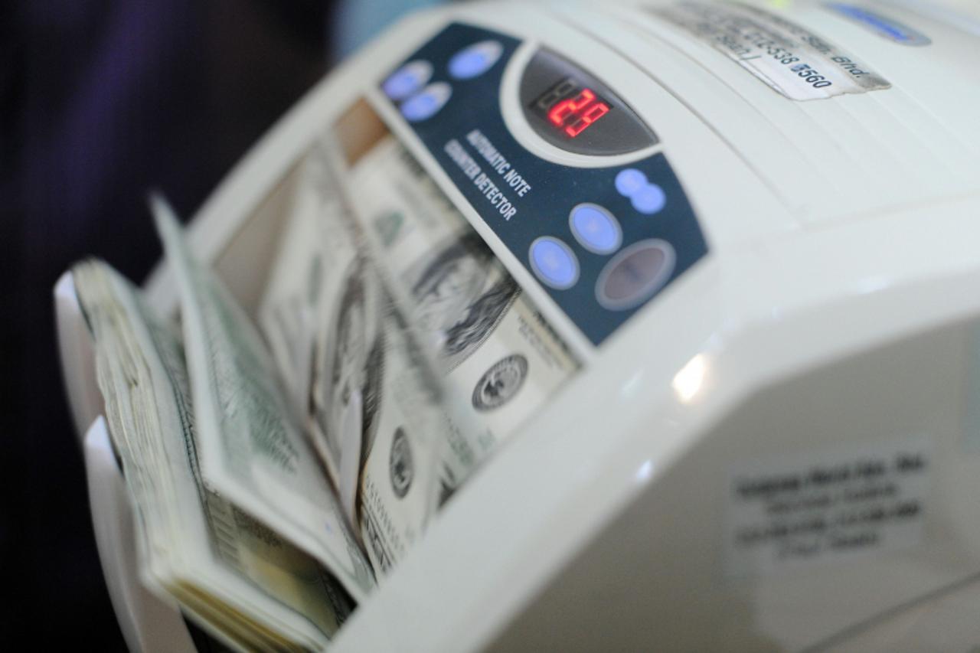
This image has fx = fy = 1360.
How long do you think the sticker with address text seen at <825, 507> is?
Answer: 5.1cm
